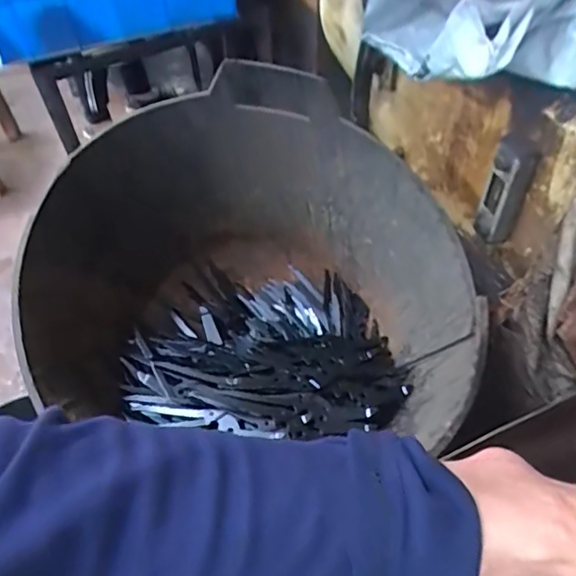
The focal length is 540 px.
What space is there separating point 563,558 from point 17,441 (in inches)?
8.07

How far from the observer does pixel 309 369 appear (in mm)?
550

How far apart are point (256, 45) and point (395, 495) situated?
1.333 metres

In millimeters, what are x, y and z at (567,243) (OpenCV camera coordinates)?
(213, -34, 410)

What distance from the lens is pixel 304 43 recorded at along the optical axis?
4.843 ft

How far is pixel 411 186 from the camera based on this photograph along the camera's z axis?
532mm

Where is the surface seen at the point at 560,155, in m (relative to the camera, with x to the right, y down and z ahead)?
(0.226, -0.110, 0.446)

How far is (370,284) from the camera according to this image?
0.644 metres

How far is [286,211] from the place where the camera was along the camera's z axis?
68.2 centimetres

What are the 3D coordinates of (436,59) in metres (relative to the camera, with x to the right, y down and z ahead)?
(0.117, -0.180, 0.424)

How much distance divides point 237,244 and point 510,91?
377 mm

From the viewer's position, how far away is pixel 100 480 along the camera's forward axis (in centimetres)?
18.6

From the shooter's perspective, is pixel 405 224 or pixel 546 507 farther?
pixel 405 224

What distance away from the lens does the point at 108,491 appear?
18.4 centimetres

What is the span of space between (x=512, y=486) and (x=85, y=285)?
0.481m

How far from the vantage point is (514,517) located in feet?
0.681

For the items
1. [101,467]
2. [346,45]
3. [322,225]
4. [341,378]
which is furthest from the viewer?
[346,45]

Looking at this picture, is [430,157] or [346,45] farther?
[346,45]

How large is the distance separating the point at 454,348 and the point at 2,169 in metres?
2.069

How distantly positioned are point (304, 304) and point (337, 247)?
8.2 centimetres

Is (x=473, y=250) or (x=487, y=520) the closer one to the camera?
(x=487, y=520)

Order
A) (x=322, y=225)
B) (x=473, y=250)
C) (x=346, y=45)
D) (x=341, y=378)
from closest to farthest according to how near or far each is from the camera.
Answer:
(x=341, y=378) → (x=473, y=250) → (x=322, y=225) → (x=346, y=45)

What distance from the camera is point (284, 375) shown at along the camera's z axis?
1.776 ft
